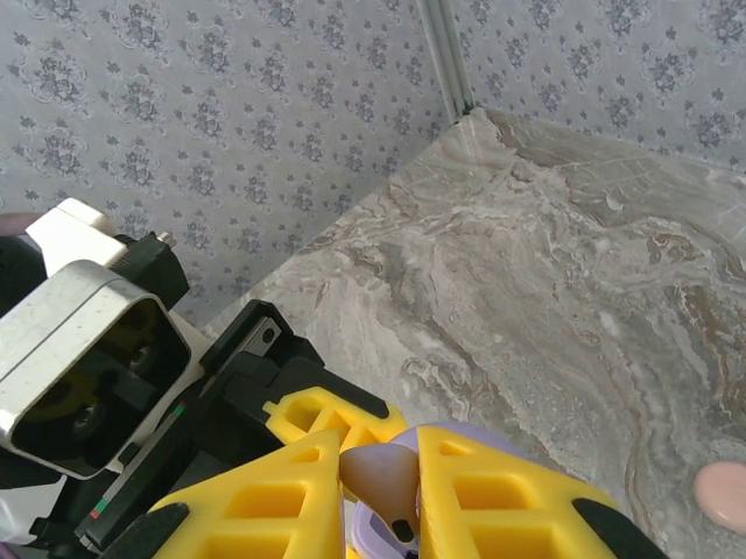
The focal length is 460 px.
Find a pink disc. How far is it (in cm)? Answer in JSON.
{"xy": [723, 489], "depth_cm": 33.5}
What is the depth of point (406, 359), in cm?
53.3
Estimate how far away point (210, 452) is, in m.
0.146
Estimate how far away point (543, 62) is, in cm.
66.9
